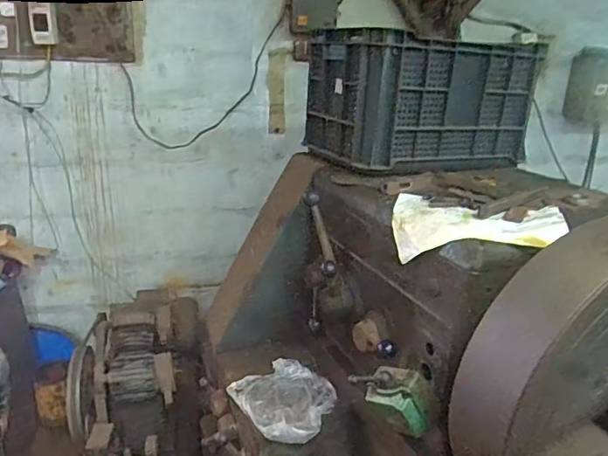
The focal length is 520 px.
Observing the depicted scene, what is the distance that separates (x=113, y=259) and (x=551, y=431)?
5.821ft

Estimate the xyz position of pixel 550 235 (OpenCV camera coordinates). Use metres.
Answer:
(0.385, 0.012, 0.812)

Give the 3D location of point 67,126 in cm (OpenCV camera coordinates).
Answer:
(-86.7, -37.3, 190.8)

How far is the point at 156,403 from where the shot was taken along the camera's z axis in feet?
4.530

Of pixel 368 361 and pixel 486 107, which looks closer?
pixel 368 361

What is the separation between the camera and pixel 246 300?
52.46 inches

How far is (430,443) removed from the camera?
935mm

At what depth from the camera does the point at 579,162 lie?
7.206 feet

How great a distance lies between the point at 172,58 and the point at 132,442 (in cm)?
131.1

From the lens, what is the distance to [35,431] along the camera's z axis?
1972 mm

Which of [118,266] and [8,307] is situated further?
[118,266]

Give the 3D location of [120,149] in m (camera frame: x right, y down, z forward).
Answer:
(-0.692, -0.296, 1.966)

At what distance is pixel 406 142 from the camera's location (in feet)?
3.693

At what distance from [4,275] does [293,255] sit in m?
1.219

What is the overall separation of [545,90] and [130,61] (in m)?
1.666

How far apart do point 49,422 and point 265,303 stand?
1254mm

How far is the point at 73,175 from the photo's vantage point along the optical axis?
6.423ft

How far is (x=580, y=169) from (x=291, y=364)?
1.671m

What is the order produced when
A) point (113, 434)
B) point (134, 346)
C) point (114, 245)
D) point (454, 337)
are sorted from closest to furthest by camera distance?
point (454, 337) → point (113, 434) → point (134, 346) → point (114, 245)

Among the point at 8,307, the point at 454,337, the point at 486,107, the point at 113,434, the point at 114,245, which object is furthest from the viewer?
the point at 114,245

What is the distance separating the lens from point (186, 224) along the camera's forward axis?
2.131 meters

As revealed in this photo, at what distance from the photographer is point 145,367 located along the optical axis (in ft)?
4.378

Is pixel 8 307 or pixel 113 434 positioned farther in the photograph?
pixel 8 307
